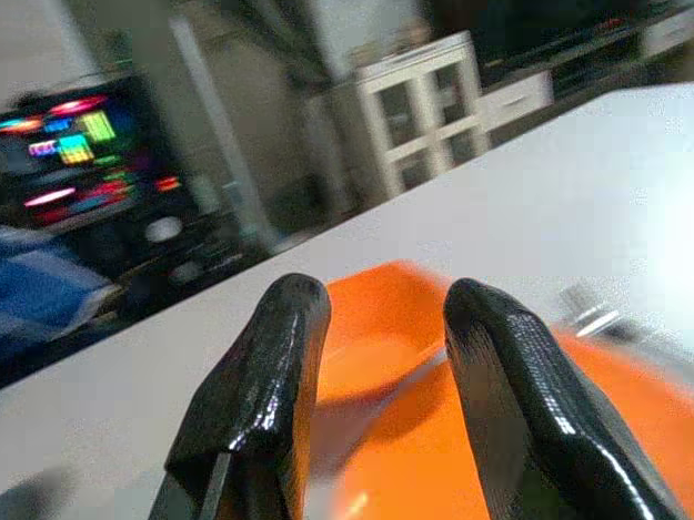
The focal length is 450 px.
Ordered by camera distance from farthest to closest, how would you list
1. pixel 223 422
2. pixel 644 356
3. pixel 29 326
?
pixel 29 326 > pixel 644 356 > pixel 223 422

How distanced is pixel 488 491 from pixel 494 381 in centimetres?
2.6

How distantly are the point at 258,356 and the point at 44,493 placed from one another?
436mm

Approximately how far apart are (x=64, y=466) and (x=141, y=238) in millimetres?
613

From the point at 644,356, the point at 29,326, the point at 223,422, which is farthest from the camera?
the point at 29,326

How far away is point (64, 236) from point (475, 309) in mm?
1020

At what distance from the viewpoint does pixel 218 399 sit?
63 millimetres

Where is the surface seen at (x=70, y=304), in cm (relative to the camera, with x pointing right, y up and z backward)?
(-45.7, -7.3, -73.7)

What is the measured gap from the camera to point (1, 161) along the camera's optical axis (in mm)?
1004

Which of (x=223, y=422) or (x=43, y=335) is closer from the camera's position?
(x=223, y=422)

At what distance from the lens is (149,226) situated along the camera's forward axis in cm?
93.9

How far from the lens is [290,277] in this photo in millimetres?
94

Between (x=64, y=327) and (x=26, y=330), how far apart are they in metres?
0.052

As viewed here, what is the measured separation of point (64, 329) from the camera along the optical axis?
0.728m

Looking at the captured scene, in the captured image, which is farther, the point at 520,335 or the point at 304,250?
the point at 304,250

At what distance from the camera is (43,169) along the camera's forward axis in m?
1.035

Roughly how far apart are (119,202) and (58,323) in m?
0.350

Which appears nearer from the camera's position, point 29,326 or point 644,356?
point 644,356

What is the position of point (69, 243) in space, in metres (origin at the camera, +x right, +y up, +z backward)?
(-0.570, 0.034, -0.915)

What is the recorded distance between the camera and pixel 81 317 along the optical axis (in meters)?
0.746

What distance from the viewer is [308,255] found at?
2.297 feet

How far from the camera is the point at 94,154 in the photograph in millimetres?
1061

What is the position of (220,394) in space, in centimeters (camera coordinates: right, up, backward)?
(-1.8, -1.9, -6.4)
